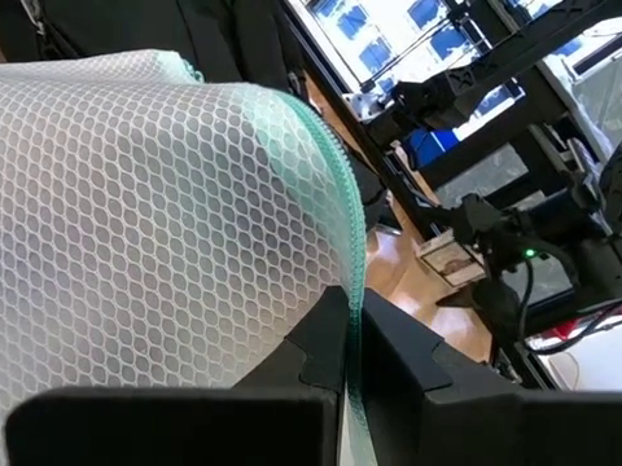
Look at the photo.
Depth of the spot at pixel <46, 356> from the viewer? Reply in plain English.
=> From the viewpoint of this photo, the spot at pixel <46, 356> is 0.118m away.
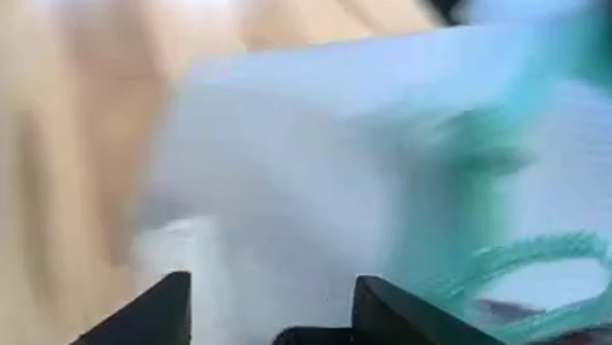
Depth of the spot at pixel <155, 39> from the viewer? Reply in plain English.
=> From the viewpoint of this photo, the spot at pixel <155, 39> is 0.304m away.
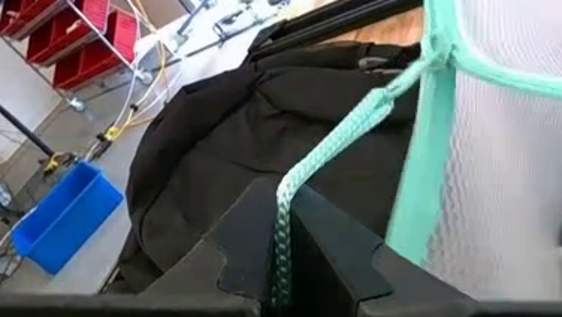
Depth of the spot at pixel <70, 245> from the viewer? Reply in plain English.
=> From the viewpoint of this photo, the spot at pixel <70, 245> is 2.544m away.
